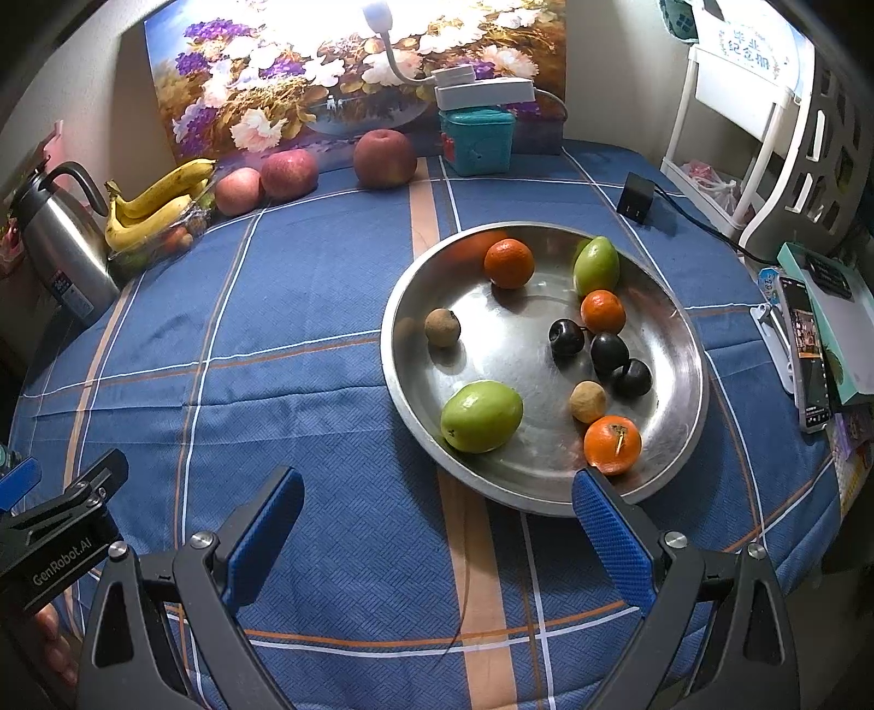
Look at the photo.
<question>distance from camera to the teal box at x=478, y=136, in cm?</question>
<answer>Somewhere near 31 centimeters.</answer>
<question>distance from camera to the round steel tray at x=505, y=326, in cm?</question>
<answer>Somewhere near 25 centimeters.</answer>
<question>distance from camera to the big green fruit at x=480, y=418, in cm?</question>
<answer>Somewhere near 17 centimeters.</answer>
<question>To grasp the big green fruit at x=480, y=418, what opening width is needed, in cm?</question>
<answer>Probably around 5 centimeters.</answer>
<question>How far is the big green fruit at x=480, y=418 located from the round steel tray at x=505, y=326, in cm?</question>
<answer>Roughly 10 centimeters.</answer>
